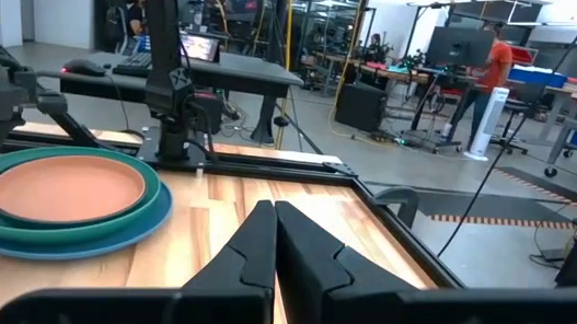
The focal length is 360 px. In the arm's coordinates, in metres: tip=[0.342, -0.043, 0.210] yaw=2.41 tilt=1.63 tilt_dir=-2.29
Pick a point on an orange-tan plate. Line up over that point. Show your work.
Orange-tan plate: pixel (68, 189)
Spot straight below the gripper: below the image
Offset right in the image ≈ -0.219 m
Offset up in the image ≈ 0.340 m
Image right, in the arm's axes = (cos(yaw), sin(yaw)) = (cos(2.41), sin(2.41)) = (-0.744, 0.668)
Image up, in the arm's axes = (-sin(yaw), cos(yaw)) = (-0.668, -0.744)
Move = offset right × image right + offset up × image up = -0.219 × (-0.744, 0.668) + 0.340 × (-0.668, -0.744) = (-0.064, -0.399) m
Target = tip + move = (0.342, -0.043) + (-0.064, -0.399) = (0.278, -0.442) m
Length of the move = √((-0.064)² + (-0.399)²) = 0.404 m
Already lined up (within 0.02 m)? 0.404 ≥ 0.02, so no
